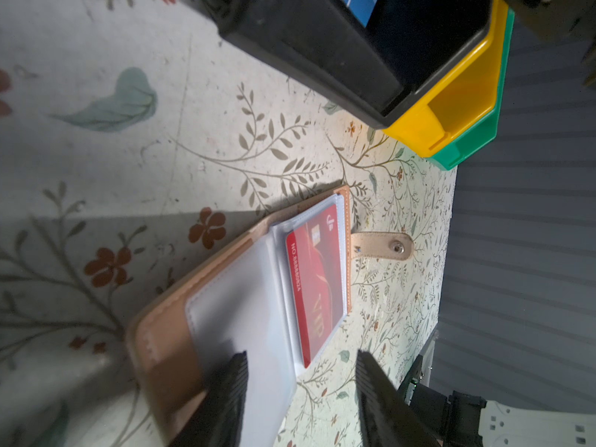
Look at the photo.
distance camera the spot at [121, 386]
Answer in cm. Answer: ~8.7 centimetres
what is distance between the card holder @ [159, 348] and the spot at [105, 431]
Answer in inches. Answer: ~1.5 inches
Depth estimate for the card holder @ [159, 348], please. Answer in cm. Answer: ~7.8 centimetres
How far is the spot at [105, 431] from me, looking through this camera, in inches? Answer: ~3.3 inches
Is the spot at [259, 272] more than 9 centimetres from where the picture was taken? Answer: yes
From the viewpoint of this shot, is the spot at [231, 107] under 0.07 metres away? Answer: no
